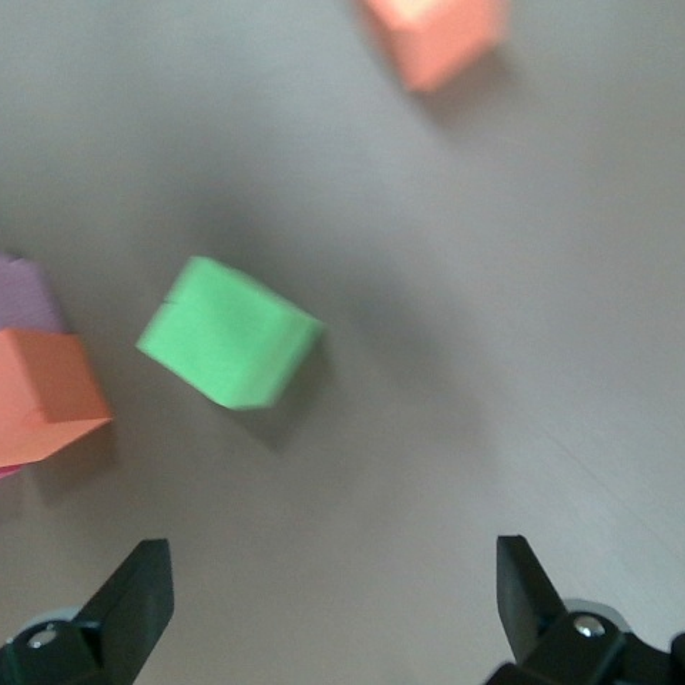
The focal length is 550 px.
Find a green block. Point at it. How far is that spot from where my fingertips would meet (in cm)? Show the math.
Where the fingertips would meet: at (335, 545), depth ≈ 16.4 cm
Green block: at (230, 330), depth ≈ 28.8 cm
Ahead = object depth - fingertip depth = 28.8 - 16.4 = 12.4 cm
Right of the fingertips ≈ -6.3 cm
Down from the fingertips ≈ -6.7 cm
Total distance = √(ahead² + right² + down²) = √(12.4² + (-6.3)² + (-6.7)²) = 15.4 cm
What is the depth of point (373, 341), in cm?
33.5
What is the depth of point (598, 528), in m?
0.30
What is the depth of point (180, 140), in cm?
36.9
